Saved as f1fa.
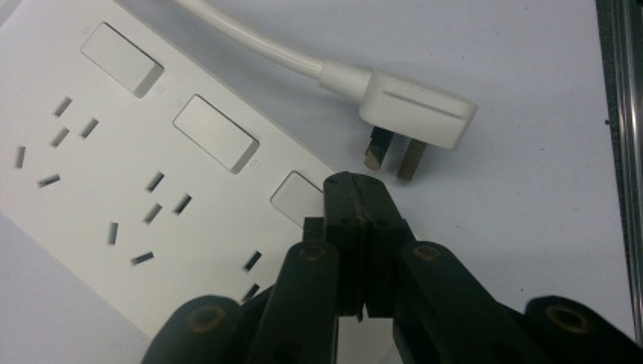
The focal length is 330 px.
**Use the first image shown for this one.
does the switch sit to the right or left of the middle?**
left

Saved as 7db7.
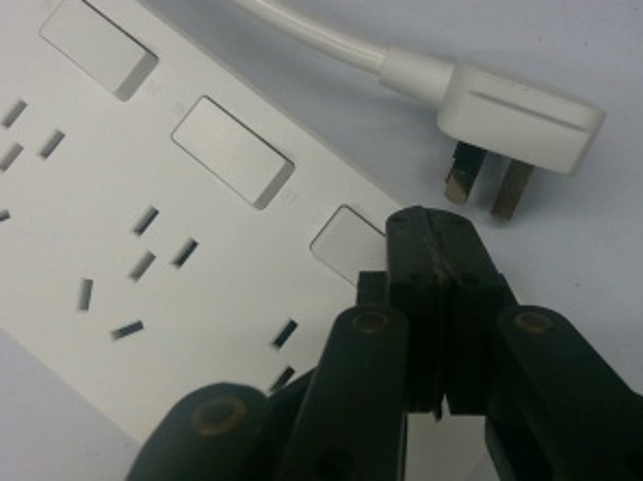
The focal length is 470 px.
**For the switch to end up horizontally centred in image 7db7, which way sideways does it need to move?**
right

